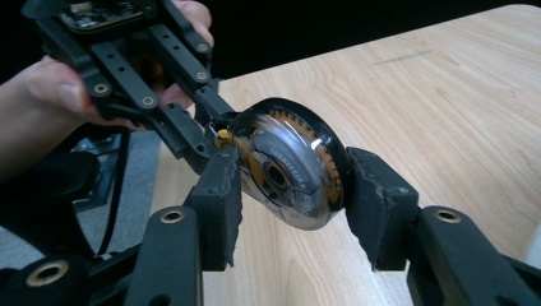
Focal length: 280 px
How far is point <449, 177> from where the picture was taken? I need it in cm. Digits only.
24.2

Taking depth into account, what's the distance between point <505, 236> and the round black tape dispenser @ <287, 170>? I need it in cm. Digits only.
20.7

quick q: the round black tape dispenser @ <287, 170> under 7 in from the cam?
Yes

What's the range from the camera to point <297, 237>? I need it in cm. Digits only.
22.9

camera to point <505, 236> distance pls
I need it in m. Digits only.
0.199

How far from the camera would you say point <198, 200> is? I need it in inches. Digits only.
2.8

